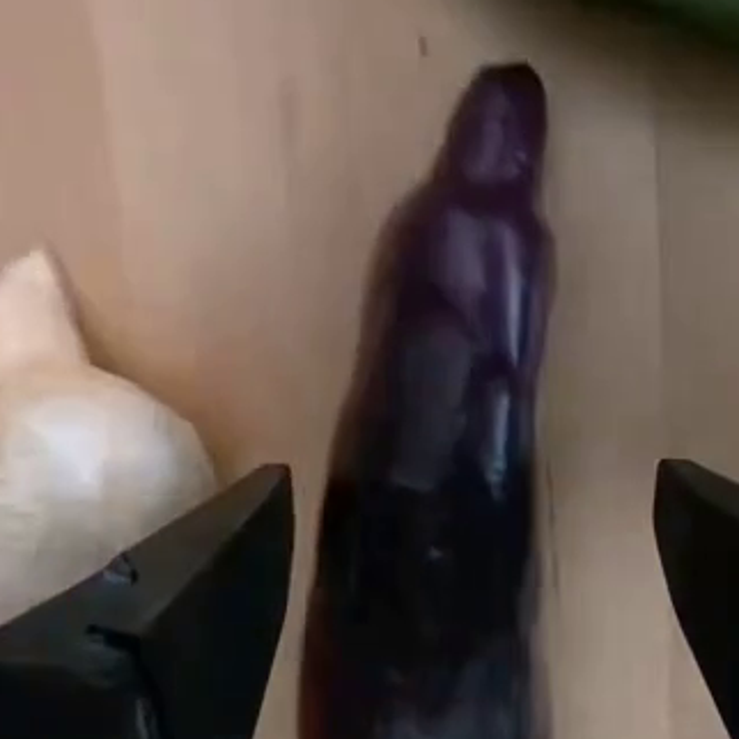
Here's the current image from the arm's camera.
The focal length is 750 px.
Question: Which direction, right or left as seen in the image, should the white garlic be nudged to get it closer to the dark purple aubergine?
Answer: right

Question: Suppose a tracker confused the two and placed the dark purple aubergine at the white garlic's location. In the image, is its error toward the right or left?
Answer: left

